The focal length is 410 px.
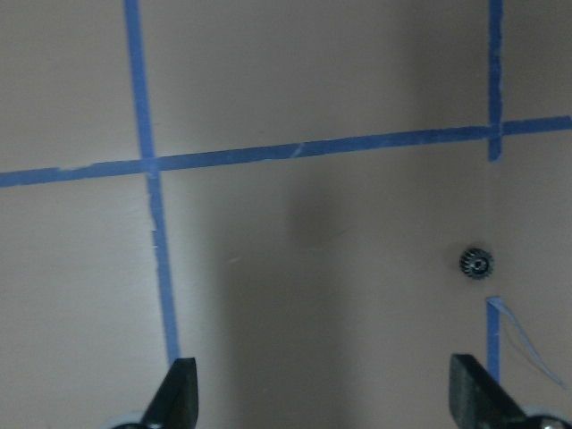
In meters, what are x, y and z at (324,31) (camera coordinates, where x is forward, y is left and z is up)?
(0.280, -0.025, 0.125)

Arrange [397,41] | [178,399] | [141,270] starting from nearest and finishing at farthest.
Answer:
[178,399], [397,41], [141,270]

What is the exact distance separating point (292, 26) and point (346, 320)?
8.38 inches

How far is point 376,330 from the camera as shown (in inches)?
12.32

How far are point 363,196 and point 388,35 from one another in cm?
11.1

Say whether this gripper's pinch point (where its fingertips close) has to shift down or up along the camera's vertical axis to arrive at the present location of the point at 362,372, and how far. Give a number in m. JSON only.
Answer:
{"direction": "down", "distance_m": 0.062}

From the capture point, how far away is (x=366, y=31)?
0.28 metres

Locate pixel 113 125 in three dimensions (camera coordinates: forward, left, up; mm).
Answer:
(287, 121, 63)

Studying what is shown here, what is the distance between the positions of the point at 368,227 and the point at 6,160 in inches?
10.24

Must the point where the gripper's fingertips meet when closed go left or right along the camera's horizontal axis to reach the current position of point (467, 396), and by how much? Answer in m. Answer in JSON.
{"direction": "right", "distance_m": 0.044}

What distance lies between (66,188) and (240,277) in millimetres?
139

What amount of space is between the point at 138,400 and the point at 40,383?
75 mm

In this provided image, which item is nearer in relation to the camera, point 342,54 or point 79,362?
point 342,54

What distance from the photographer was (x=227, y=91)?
285mm

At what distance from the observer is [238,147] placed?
0.29 metres

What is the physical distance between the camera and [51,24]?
0.909 ft

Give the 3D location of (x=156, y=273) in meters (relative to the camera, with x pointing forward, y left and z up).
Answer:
(0.304, 0.096, -0.042)

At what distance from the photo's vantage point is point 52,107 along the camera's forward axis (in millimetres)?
285

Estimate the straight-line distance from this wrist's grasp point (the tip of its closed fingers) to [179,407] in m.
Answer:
0.06

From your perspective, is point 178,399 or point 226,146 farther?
point 226,146

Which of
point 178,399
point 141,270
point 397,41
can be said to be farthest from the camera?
point 141,270

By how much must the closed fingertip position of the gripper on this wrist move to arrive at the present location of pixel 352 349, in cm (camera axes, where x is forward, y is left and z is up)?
(15.5, -3.6, -4.4)

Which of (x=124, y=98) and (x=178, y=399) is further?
(x=124, y=98)

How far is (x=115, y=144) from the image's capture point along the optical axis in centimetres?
28.9

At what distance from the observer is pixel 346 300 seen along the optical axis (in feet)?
1.01

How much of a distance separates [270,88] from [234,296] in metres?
0.15

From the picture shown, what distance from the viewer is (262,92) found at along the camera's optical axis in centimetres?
28.6
